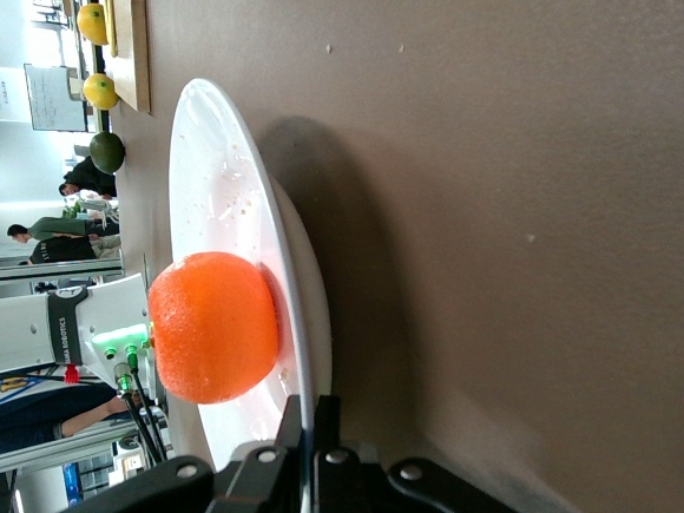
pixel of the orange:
(x=211, y=324)
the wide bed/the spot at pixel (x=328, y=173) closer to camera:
not in view
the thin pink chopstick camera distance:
not in frame
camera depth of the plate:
26.3 centimetres
